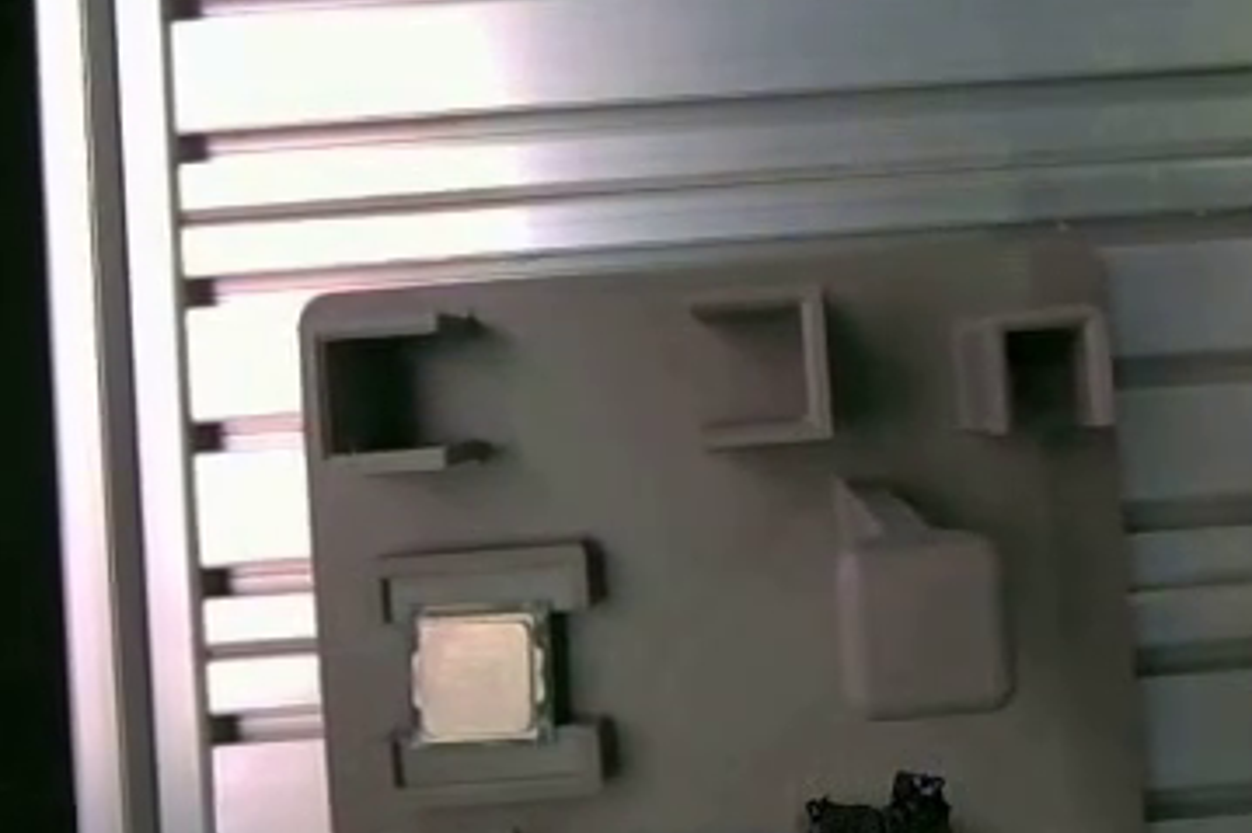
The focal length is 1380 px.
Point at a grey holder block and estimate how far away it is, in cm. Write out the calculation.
Pixel: (915, 583)
Endpoints: (838, 600), (1002, 595)
Apparent size = sqrt((1002 - 838)**2 + (600 - 595)**2) = 164 px
Actual size ~ 2.8 cm
Distance from the camera = focal length * actual size / apparent size = 1380 * 2.8 / 164 = 23.6 cm
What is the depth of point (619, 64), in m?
0.384
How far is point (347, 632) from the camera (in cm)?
37.0
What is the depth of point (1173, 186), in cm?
38.6
